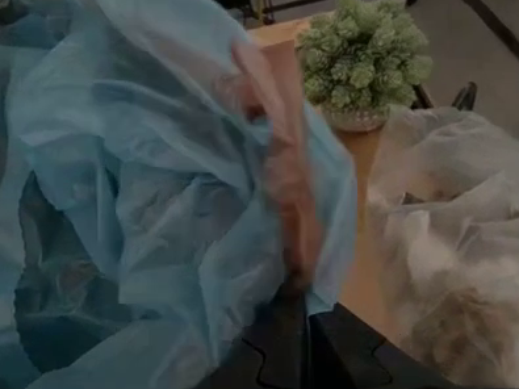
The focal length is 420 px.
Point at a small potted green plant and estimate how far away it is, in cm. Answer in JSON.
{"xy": [365, 41], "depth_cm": 41.7}
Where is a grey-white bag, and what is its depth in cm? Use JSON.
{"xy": [515, 251], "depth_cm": 29.8}
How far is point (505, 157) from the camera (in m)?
0.363
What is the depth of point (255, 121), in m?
0.106
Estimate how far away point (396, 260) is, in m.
0.350
